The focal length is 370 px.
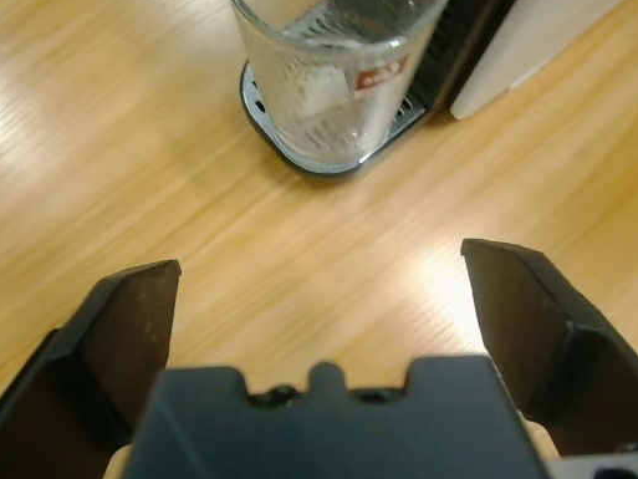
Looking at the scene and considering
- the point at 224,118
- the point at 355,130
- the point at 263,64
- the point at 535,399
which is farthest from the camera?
the point at 224,118

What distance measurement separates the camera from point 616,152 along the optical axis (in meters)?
0.23

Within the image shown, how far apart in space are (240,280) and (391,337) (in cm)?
9.0

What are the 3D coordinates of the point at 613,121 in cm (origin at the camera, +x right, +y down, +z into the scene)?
(18.1, -7.2, 23.3)

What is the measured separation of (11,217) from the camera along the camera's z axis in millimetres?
212

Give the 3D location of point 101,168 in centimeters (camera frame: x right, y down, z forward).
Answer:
(-12.5, -4.0, 22.0)

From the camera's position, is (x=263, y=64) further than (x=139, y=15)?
No

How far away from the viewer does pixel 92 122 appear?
226mm

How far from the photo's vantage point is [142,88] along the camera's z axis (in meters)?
0.23

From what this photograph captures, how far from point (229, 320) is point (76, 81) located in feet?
0.55

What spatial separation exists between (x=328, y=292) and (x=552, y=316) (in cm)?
13.7

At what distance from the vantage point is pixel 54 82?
23.1cm

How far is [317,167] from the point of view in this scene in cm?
19.5

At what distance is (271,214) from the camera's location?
216 mm

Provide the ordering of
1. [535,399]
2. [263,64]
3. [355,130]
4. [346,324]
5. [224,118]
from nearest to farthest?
[535,399]
[263,64]
[355,130]
[346,324]
[224,118]

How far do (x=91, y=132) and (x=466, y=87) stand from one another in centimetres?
20.8

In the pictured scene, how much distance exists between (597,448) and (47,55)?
313 millimetres

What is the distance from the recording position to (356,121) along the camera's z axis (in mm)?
156

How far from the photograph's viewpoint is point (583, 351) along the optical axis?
0.07 metres

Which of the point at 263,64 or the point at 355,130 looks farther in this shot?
the point at 355,130

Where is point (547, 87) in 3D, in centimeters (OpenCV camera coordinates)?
(14.0, -9.2, 23.7)

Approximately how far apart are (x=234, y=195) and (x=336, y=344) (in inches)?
4.04

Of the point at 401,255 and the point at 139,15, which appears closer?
the point at 401,255
